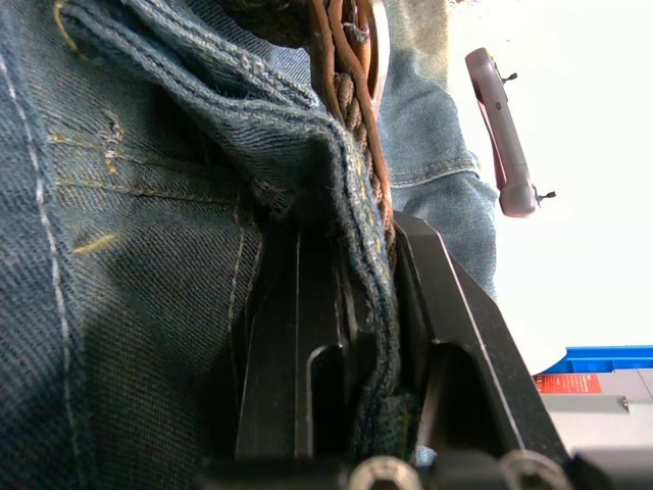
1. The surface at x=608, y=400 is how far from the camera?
41.0 cm.
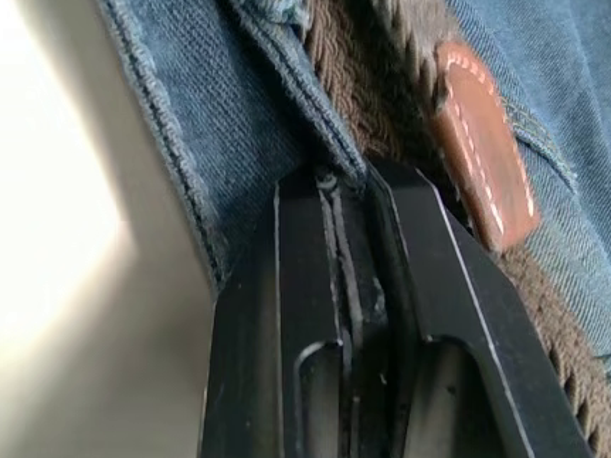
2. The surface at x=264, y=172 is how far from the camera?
9.0 cm.
